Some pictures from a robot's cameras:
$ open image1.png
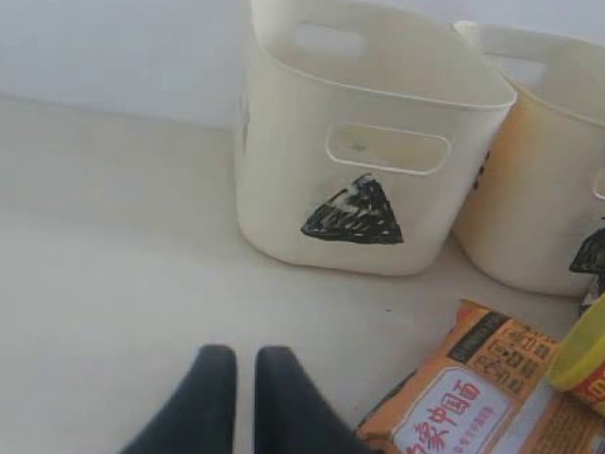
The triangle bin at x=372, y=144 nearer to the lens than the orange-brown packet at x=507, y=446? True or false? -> False.
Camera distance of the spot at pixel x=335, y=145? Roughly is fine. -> 44 centimetres.
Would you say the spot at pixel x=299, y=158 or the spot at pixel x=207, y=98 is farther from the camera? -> The spot at pixel x=207, y=98.
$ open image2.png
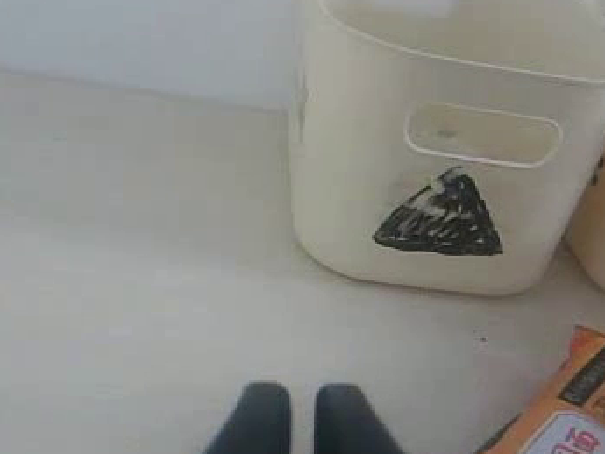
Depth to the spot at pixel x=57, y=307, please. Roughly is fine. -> 43 centimetres.
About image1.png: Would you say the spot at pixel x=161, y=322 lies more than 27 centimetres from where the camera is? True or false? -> True.
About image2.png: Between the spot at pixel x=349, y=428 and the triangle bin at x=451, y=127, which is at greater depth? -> The triangle bin at x=451, y=127.
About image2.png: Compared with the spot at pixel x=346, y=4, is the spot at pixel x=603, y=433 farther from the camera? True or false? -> False.
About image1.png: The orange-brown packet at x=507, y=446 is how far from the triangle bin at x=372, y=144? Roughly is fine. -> 20 centimetres.
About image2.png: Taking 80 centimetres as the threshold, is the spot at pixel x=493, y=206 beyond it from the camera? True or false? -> False.
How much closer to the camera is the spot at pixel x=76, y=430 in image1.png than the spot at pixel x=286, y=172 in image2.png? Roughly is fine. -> 27 centimetres.
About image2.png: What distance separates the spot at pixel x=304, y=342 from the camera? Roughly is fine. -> 44 centimetres.
